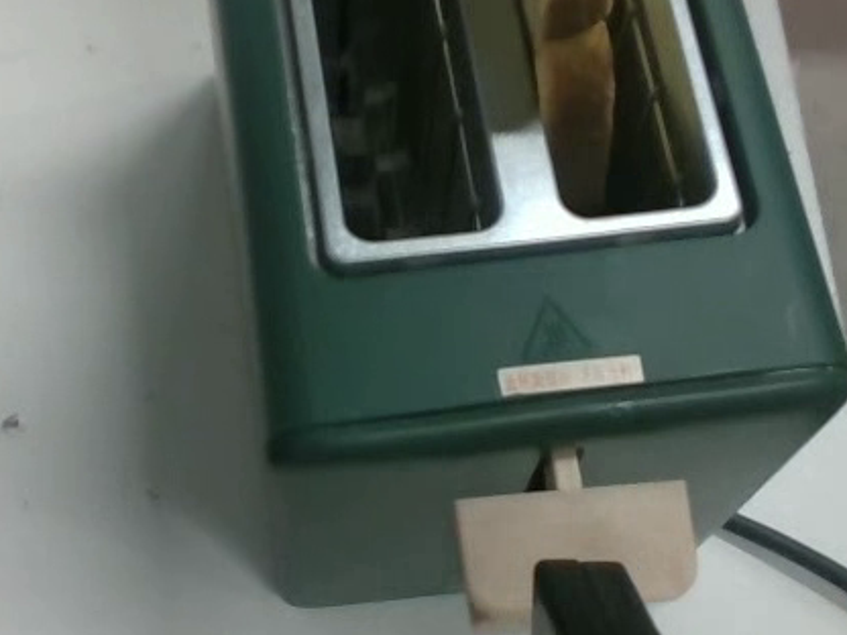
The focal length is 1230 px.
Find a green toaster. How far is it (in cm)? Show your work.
Position in the image: (461, 326)
Opposite edges: (251, 264), (802, 206)
Size in the image = sqrt((802 - 251)^2 + (264 - 206)^2) = 554 px
Actual size: about 12.4 cm
Depth = focal length * actual size / size in the image = 1230 * 12.4 / 554 = 27.5 cm
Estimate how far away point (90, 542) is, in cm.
41.1
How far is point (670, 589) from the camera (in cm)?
26.1
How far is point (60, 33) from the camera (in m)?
0.490
